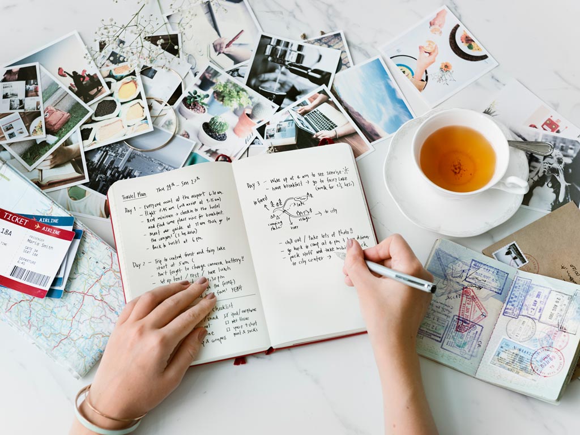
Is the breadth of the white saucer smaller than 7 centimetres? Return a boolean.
False
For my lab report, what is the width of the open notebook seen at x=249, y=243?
29.0 centimetres.
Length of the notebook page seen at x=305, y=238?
21.2 centimetres.
